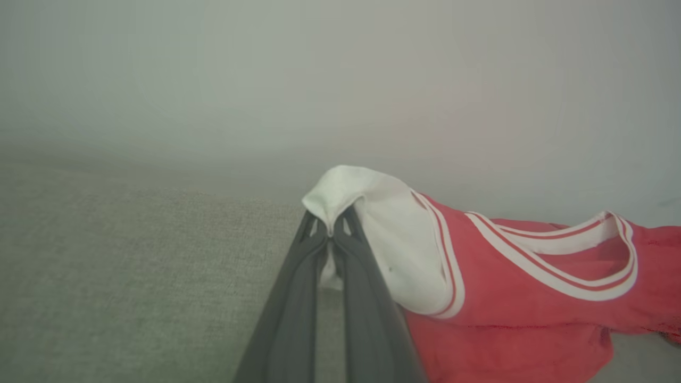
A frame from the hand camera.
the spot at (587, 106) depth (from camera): 0.303 m
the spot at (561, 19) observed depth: 0.242 m
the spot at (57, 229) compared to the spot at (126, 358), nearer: The spot at (126, 358)
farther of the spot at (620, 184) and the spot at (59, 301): The spot at (620, 184)
